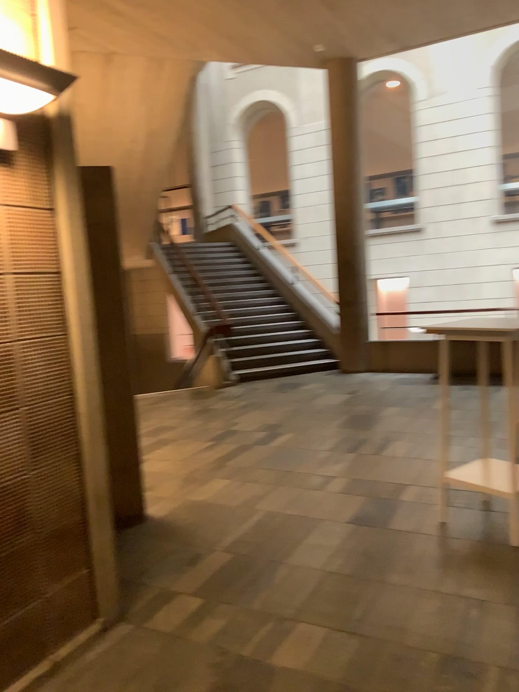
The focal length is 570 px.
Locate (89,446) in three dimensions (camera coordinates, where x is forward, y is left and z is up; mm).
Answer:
(2447, 730, -435)

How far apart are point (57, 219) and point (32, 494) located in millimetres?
1097

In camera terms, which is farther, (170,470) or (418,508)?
(170,470)

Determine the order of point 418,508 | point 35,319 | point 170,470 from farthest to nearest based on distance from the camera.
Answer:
point 170,470 > point 418,508 > point 35,319

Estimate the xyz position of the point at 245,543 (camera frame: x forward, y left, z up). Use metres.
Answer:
(3.29, 0.08, -1.14)

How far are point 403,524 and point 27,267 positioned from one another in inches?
98.7

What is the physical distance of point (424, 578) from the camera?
9.12ft

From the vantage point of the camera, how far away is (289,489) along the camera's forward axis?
4.10 m

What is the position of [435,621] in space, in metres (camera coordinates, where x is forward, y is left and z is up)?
(2.43, -0.74, -1.18)

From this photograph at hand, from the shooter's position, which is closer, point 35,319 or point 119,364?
point 35,319

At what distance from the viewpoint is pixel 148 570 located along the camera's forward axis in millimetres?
3025

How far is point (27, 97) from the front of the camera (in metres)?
1.95

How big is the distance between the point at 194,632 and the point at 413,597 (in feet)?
3.27

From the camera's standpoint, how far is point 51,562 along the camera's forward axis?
2.29 m

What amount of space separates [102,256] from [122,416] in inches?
39.9

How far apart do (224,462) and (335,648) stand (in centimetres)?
261

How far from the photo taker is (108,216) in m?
3.56

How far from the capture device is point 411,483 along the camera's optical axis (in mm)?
4035

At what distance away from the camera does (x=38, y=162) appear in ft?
7.41

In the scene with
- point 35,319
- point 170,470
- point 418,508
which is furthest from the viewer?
point 170,470

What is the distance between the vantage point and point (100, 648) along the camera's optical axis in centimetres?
240

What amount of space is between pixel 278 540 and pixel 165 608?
0.84m
